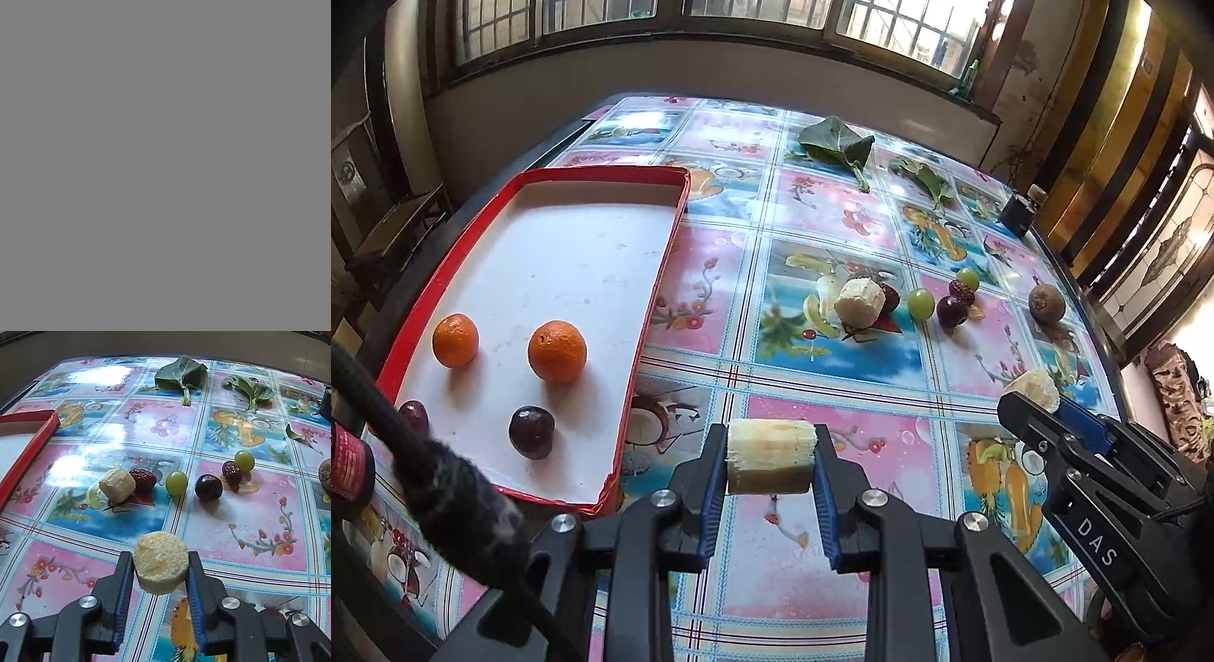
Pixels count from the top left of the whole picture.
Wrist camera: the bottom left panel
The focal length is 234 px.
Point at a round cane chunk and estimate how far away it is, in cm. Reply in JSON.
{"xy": [160, 566], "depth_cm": 10.7}
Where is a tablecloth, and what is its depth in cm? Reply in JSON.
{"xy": [255, 531], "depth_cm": 21.1}
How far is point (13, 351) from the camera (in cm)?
116.3
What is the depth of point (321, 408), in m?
0.357
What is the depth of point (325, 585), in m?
0.165
